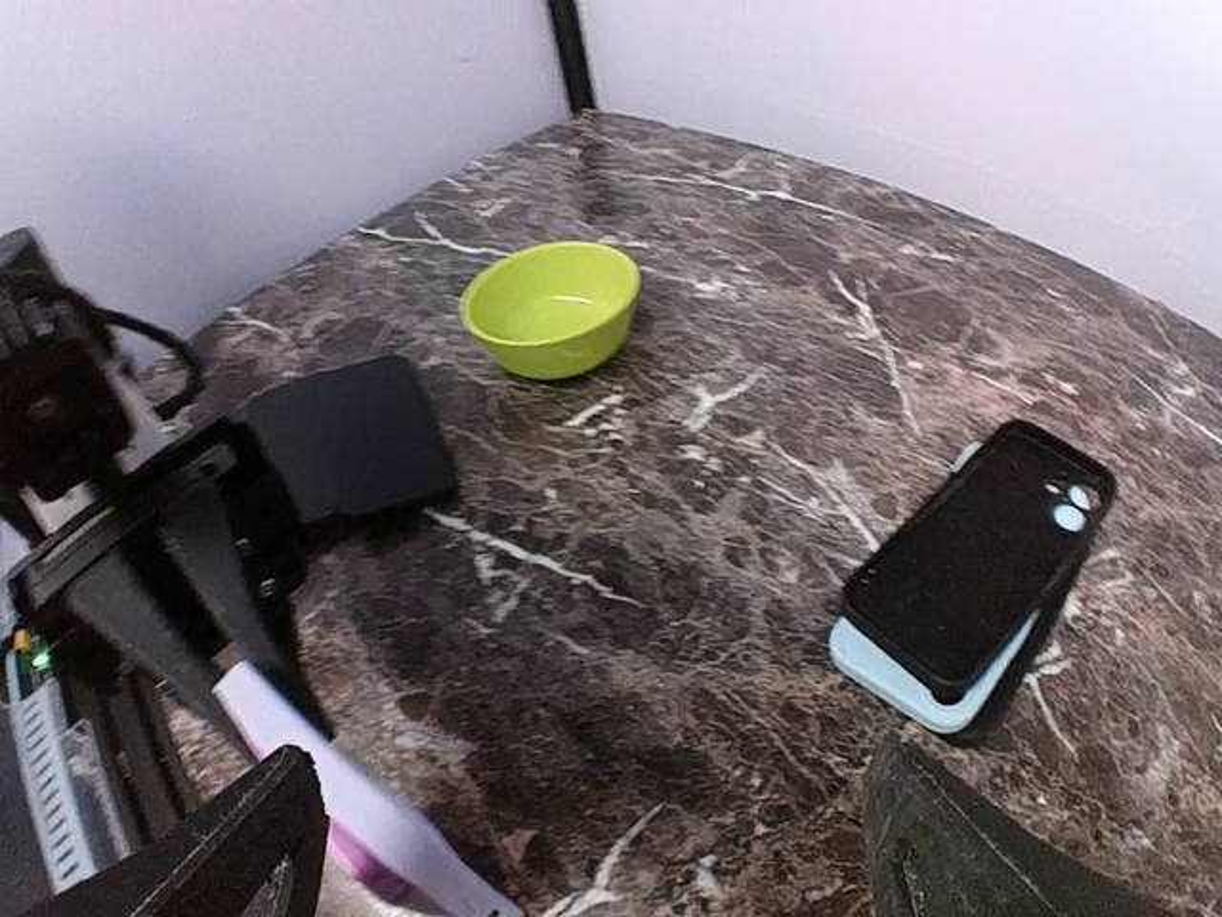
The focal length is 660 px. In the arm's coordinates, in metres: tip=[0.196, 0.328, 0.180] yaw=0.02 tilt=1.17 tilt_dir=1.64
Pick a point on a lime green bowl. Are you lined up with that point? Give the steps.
Lime green bowl: at (548, 310)
Going straight down, the gripper lands at: (658, 880)
Gap right in the image ≈ -0.053 m
Gap up in the image ≈ 0.356 m
Image right, in the arm's axes = (cos(yaw), sin(yaw)) = (cos(0.02), sin(0.02)) = (1.000, 0.020)
Image up, in the arm's axes = (-sin(yaw), cos(yaw)) = (-0.020, 1.000)
Move = gap right × image right + gap up × image up = -0.053 × (1.000, 0.020) + 0.356 × (-0.020, 1.000) = (-0.060, 0.355) m
New position = tip + move = (0.196, 0.328) + (-0.060, 0.355) = (0.136, 0.683) m
Length of the move = √((-0.060)² + 0.355²) = 0.360 m
Lined up (within 0.02 m)? 0.360 ≥ 0.02, so no
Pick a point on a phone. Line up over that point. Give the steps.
Phone: at (982, 558)
Going straight down, the gripper lands at: (658, 880)
Gap right in the image ≈ 0.157 m
Gap up in the image ≈ 0.114 m
Image right, in the arm's axes = (cos(yaw), sin(yaw)) = (cos(0.02), sin(0.02)) = (1.000, 0.020)
Image up, in the arm's axes = (-sin(yaw), cos(yaw)) = (-0.020, 1.000)
Move = gap right × image right + gap up × image up = 0.157 × (1.000, 0.020) + 0.114 × (-0.020, 1.000) = (0.155, 0.117) m
New position = tip + move = (0.196, 0.328) + (0.155, 0.117) = (0.351, 0.445) m
Length of the move = √(0.155² + 0.117²) = 0.194 m
Lined up to begin with (within 0.02 m)? 0.194 ≥ 0.02, so no
